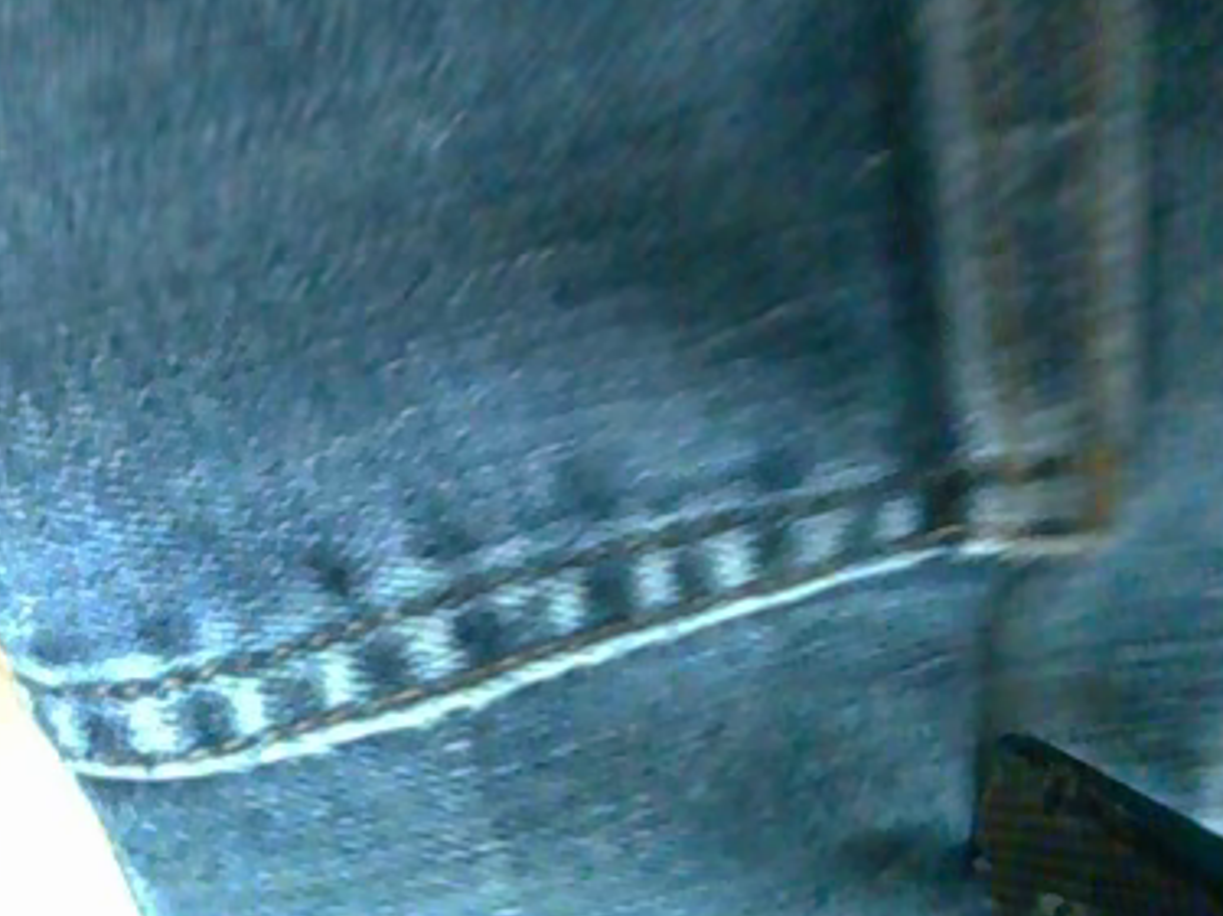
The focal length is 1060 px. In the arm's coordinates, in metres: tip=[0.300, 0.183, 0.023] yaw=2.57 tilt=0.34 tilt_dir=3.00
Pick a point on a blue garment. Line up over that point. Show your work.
Blue garment: pixel (683, 308)
Where the gripper would land: (413, 699)
Gap right in the image: about 0.029 m
Gap up in the image: about 0.040 m
Image right, in the arm's axes = (cos(yaw), sin(yaw)) = (cos(2.57), sin(2.57)) = (-0.841, 0.541)
Image up, in the arm's axes = (-sin(yaw), cos(yaw)) = (-0.541, -0.841)
Move = gap right * image right + gap up * image up = 0.029 * (-0.841, 0.541) + 0.040 * (-0.541, -0.841) = (-0.046, -0.018) m
New position = tip + move = (0.300, 0.183) + (-0.046, -0.018) = (0.254, 0.165) m
Distance to move = sqrt((-0.046)^2 + (-0.018)^2) = 0.049 m
Lined up before the move (within 0.02 m)? 0.049 >= 0.02, so no
